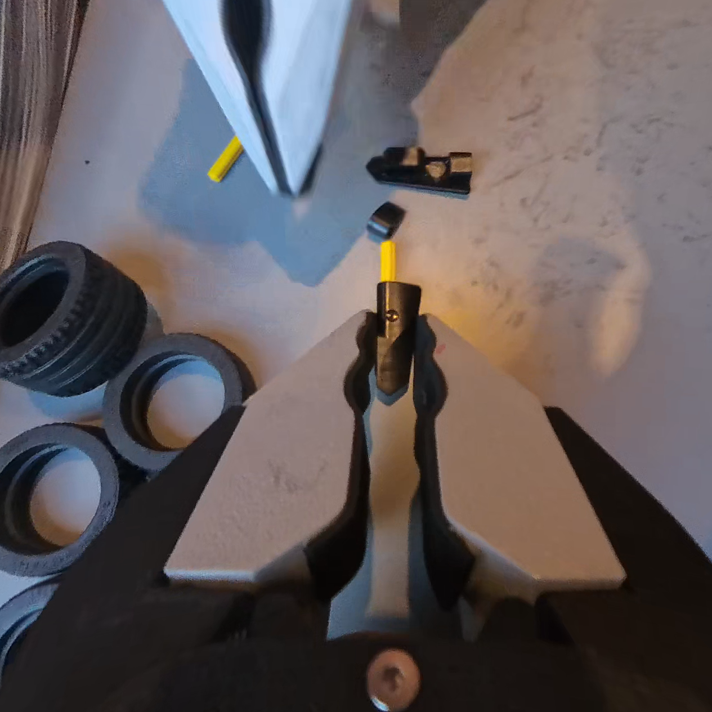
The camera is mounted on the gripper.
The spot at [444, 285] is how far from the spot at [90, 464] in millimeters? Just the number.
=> 129
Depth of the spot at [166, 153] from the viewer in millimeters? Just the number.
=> 180
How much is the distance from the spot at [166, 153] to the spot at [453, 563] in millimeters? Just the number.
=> 177
